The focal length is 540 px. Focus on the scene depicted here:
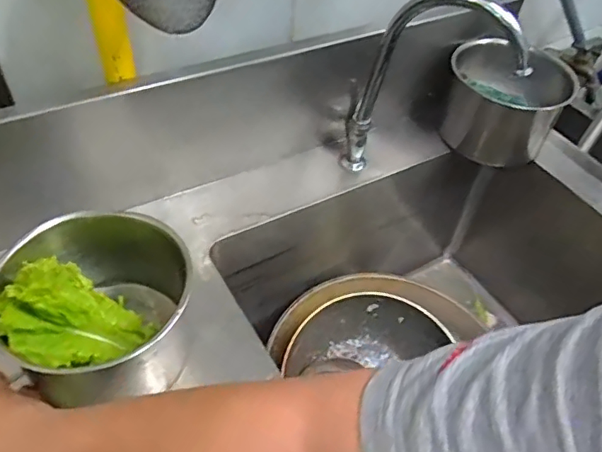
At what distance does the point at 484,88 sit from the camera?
82.4cm

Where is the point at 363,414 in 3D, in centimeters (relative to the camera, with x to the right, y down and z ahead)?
(3.3, 10.1, 29.1)

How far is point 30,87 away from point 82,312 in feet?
0.87

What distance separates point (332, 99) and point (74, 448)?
22.60 inches

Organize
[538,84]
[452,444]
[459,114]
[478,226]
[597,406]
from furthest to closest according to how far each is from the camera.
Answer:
1. [478,226]
2. [538,84]
3. [459,114]
4. [452,444]
5. [597,406]

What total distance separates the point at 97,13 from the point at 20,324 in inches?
12.20

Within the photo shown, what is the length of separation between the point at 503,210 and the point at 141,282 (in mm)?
624

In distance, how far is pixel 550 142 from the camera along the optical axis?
82.0 centimetres

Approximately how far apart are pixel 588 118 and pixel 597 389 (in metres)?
1.25

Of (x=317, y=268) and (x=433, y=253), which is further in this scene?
(x=433, y=253)

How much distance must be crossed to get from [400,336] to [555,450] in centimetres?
63.1

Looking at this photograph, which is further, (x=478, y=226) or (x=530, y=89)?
(x=478, y=226)

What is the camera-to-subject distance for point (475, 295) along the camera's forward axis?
3.338ft

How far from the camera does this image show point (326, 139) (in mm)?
830

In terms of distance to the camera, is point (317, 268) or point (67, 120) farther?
point (317, 268)

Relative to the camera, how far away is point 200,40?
64.4 cm

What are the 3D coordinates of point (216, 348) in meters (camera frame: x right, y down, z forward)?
(-0.094, 0.136, 0.598)

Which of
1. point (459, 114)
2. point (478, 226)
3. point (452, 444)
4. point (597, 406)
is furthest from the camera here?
point (478, 226)

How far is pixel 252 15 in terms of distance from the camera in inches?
26.78

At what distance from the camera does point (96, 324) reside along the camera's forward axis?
50.0 cm

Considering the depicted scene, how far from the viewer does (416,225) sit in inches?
41.43

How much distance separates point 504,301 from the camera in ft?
3.30

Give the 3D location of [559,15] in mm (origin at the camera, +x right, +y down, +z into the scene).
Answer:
(498, -404, 1036)
